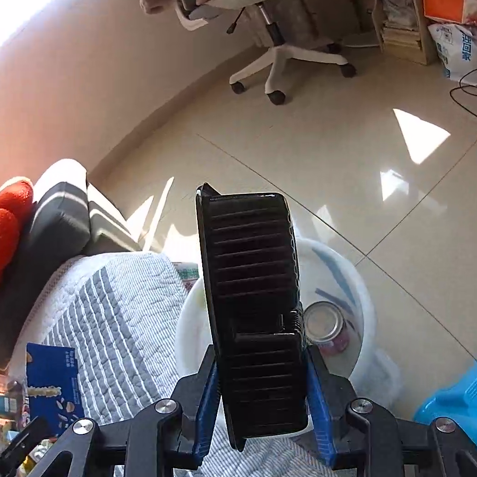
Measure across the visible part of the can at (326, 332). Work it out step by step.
True size: about 6.7 cm
Edges: (317, 302), (334, 355)
Apparent size = sqrt((334 - 317)^2 + (355 - 302)^2) = 56 px
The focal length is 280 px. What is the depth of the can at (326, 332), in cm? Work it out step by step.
Depth = focal length * true size / apparent size = 280 * 6.7 / 56 = 33.5 cm
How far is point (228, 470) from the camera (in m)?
0.23
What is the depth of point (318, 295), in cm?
34.6
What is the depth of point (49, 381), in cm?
20.3
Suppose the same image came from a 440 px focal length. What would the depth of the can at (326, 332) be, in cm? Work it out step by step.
Depth = focal length * true size / apparent size = 440 * 6.7 / 56 = 52.6 cm
